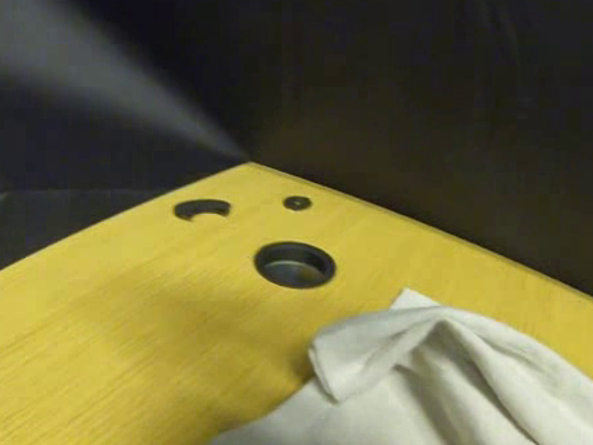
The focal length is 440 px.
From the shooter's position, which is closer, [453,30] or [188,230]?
[453,30]

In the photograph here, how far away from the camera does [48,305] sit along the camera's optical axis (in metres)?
0.21

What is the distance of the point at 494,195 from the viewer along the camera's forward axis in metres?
0.27

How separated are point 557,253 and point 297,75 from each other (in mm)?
237

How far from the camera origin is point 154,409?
157 millimetres

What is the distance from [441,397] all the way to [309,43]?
26.1cm

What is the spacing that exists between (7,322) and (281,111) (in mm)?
258

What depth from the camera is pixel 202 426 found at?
152 millimetres

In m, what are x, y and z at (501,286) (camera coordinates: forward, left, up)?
(0.268, -0.142, -0.045)

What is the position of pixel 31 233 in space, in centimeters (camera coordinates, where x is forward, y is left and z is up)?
(42.1, 30.0, 0.0)

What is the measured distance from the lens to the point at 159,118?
390mm

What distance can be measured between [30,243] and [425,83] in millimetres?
437

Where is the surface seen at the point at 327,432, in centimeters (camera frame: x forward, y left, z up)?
(15.0, -1.3, -9.3)

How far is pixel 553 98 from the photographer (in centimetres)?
20.7

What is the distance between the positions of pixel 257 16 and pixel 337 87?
0.09m

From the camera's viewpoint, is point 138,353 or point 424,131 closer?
point 138,353

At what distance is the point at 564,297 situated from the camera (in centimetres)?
27.0

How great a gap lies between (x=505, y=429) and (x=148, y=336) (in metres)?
0.17

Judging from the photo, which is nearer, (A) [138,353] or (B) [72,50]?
(A) [138,353]

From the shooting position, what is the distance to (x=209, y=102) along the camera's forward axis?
0.37 m

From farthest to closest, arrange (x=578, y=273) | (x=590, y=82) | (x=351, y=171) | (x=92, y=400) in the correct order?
(x=351, y=171), (x=578, y=273), (x=590, y=82), (x=92, y=400)

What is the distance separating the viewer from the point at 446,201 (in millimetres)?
302

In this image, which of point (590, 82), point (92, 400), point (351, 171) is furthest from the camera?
point (351, 171)
